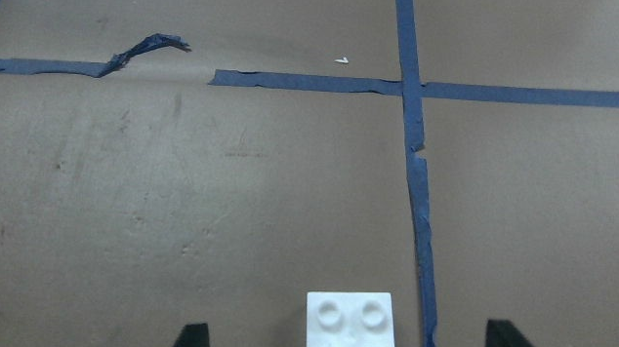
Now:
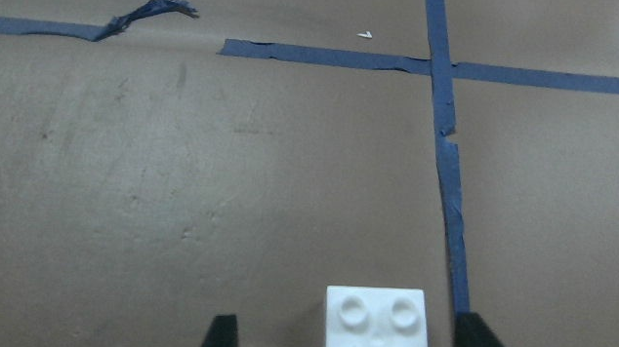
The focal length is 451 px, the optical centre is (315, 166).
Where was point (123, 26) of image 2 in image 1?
[123, 62]
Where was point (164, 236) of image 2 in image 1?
[166, 252]
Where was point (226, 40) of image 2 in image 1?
[216, 71]
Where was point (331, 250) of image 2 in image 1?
[313, 260]
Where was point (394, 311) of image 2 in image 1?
[365, 312]
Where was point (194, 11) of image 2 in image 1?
[187, 45]
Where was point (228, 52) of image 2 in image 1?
[218, 82]
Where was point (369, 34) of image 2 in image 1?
[345, 60]
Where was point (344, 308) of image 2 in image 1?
[321, 311]
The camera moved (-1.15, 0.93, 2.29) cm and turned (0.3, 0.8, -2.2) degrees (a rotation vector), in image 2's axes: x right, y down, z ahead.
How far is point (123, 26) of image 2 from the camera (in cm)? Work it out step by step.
Match in image 1: (123, 62)
Lens distortion: small
With the camera's turn undone = (123, 62) rotated by (-0.3, -0.8, 2.2) degrees = (120, 56)
Shift in y = 56 - 26 = 30 px
Pixels from centre = 56 - 166 = -110 px
Depth = (focal length * move down - pixels from centre * move ahead) / shift = (451 * 0.93 - (-110) * 2.29) / 30 = (419.43 - (-251.9)) / 30 = 671.33 / 30 = 22.4 cm
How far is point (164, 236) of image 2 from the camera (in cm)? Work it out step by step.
Match in image 1: (166, 252)
Lens distortion: small
With the camera's turn undone = (166, 252) rotated by (-0.3, -0.8, 2.2) degrees = (156, 249)
Shift in y = 249 - 236 = 13 px
Pixels from centre = 249 - 166 = 83 px
Depth = (focal length * move down - pixels from centre * move ahead) / shift = (451 * 0.93 - 83 * 2.29) / 13 = (419.43 - 190.07) / 13 = 229.36 / 13 = 17.6 cm
